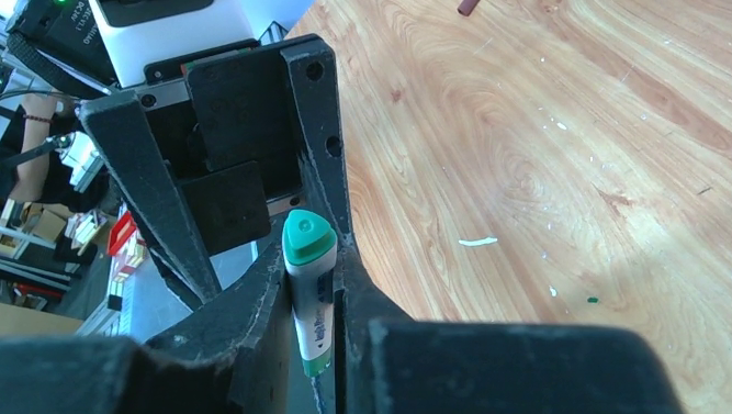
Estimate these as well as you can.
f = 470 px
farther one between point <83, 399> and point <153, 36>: point <153, 36>
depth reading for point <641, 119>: 0.322 m
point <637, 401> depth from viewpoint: 0.032 m
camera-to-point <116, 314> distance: 0.824 m
